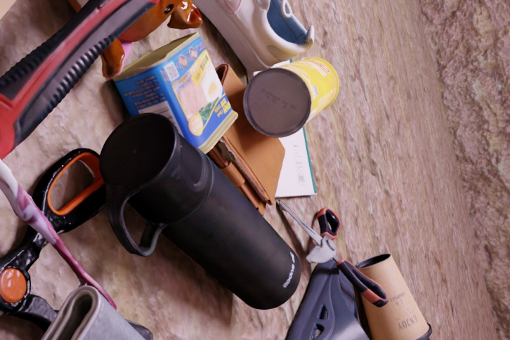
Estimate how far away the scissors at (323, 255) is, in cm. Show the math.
Edge pixels: (276, 203), (385, 304)
True size parallel to the image plane ≈ 18.7 cm
Size in pixels = √((385 - 276)² + (304 - 203)²) = 149 px
Focal length ≈ 640 px
Distance from the camera = focal length · true size / size in pixels = 640 · 18.7 / 149 = 80.3 cm
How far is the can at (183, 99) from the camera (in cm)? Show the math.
Edge pixels: (157, 48), (207, 153)
True size parallel to the image plane ≈ 9.7 cm
Size in pixels = √((207 - 157)² + (153 - 48)²) = 116 px
Distance from the camera = focal length · true size / size in pixels = 640 · 9.7 / 116 = 53.5 cm
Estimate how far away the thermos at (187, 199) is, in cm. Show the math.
Edge pixels: (115, 127), (279, 306)
True size parallel to the image plane ≈ 19.4 cm
Size in pixels = √((279 - 115)² + (306 - 127)²) = 243 px
Distance from the camera = focal length · true size / size in pixels = 640 · 19.4 / 243 = 51.1 cm
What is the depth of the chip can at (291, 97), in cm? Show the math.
Edge pixels: (243, 96), (337, 96)
True size parallel to the image plane ≈ 10.5 cm
Size in pixels = 337 - 243 = 94 px
Distance from the camera = focal length · true size / size in pixels = 640 · 10.5 / 94 = 71.5 cm
